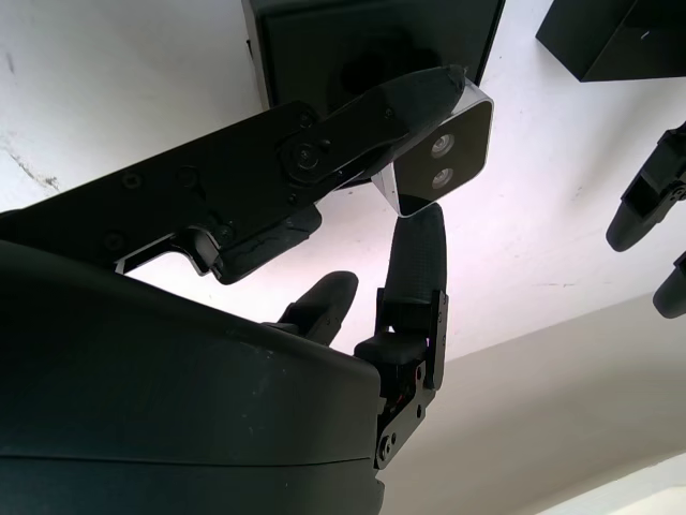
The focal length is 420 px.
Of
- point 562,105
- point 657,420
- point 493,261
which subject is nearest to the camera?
point 562,105

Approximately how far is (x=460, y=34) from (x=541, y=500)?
757mm

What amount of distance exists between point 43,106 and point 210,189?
14.3cm

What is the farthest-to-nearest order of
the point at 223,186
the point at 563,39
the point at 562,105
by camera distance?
the point at 562,105 > the point at 563,39 > the point at 223,186

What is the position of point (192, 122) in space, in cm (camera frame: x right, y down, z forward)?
(-7.4, -6.3, 19.4)

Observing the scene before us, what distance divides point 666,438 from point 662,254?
14.97 inches

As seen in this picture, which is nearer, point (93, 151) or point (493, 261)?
point (93, 151)

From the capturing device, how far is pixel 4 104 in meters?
0.164

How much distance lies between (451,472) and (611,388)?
347 millimetres

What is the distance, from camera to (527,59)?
0.744 feet

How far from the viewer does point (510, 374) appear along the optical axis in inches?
30.69

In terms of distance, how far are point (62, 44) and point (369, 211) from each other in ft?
0.608

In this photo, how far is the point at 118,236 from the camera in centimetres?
7.0

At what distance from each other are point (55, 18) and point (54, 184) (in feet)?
0.260

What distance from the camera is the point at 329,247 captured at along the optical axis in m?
0.308

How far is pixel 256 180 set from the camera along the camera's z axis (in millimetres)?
83

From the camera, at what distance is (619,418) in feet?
2.540

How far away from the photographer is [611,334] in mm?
809

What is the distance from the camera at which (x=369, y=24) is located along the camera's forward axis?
0.142m

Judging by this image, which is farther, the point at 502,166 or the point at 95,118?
the point at 502,166

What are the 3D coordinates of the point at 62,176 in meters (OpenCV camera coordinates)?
(-0.136, -0.038, 0.196)

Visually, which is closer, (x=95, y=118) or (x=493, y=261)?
(x=95, y=118)

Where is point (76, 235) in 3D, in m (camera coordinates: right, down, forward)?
(-0.045, -0.004, 0.067)
